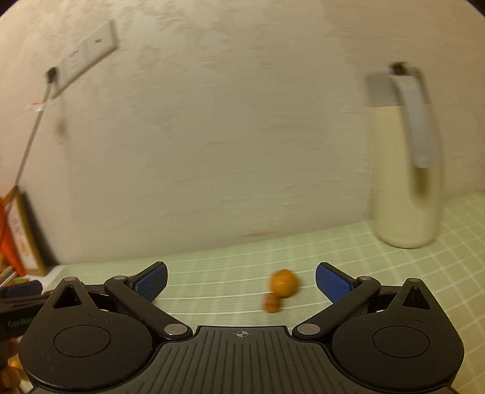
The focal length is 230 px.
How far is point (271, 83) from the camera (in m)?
0.341
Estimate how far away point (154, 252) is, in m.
0.521
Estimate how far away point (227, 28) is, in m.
0.305
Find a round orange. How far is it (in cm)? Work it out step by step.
Pixel: (283, 282)
Opposite edges: (269, 283), (298, 283)
Apparent size = 298 - 269 = 29 px
Physical size ≈ 3.7 cm
Depth = focal length × physical size / apparent size = 230 × 3.7 / 29 = 29.3 cm
